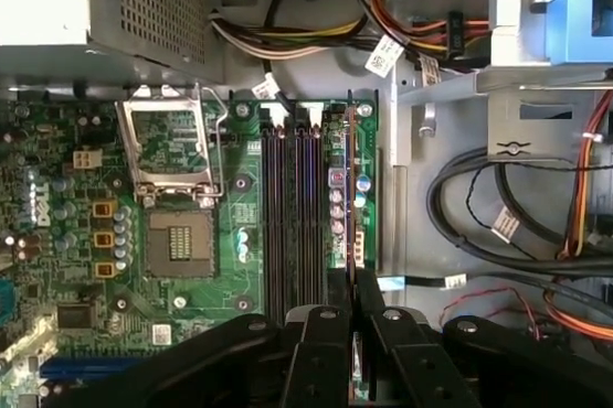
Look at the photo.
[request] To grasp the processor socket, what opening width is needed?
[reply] 1.5 inches
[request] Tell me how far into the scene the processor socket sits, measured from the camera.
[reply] 10.3 inches
